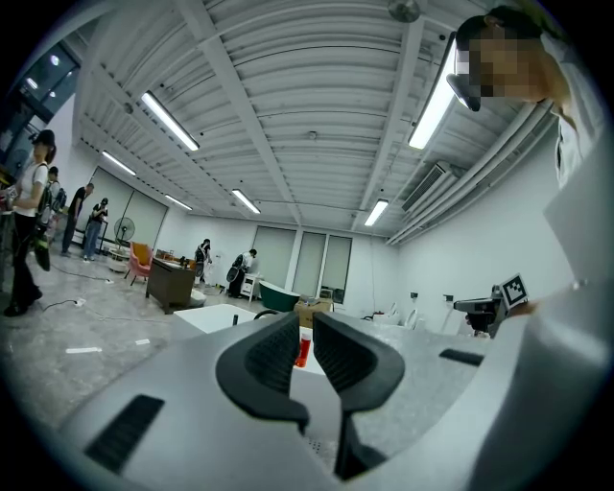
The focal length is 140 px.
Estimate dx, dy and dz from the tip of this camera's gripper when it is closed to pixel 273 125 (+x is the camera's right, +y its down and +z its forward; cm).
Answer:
(-47.3, -171.3, 157.0)

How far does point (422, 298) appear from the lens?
2736mm

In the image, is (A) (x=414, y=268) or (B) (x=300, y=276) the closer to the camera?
(A) (x=414, y=268)

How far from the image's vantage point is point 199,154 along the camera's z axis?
231.0cm

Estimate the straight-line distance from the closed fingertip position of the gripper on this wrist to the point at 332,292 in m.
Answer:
4.799

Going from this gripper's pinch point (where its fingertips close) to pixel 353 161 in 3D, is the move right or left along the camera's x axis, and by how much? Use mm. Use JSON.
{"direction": "right", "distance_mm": 748}

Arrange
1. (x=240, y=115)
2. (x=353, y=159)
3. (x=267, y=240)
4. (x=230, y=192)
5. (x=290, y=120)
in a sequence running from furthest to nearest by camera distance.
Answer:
(x=267, y=240)
(x=230, y=192)
(x=353, y=159)
(x=290, y=120)
(x=240, y=115)

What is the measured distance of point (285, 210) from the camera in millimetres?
4462

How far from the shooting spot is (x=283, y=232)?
5.221 metres

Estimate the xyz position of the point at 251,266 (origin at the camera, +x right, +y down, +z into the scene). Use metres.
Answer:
(-2.020, 0.853, 5.078)

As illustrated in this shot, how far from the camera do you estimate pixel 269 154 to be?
2145 mm

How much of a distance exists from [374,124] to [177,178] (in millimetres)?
5019

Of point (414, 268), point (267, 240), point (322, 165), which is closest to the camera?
point (322, 165)

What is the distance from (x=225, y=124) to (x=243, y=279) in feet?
13.652

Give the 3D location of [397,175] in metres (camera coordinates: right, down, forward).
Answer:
(1.560, -1.172, 2.124)

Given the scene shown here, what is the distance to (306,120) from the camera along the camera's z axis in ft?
5.121

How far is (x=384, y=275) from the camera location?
169.70 inches

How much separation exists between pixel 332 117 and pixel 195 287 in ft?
17.794

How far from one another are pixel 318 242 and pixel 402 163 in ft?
11.716

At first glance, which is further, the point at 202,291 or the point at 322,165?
the point at 202,291

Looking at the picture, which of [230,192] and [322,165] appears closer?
[322,165]

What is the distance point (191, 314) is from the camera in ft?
3.149

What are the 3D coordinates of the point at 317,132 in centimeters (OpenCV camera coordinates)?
(14.0, -153.8, 173.2)

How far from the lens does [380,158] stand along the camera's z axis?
1.701 meters

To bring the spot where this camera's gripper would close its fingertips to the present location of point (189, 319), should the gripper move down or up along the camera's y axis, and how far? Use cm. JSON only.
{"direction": "down", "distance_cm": 54.1}

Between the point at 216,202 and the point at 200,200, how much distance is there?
74.4 cm

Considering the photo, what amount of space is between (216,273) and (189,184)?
3317 mm
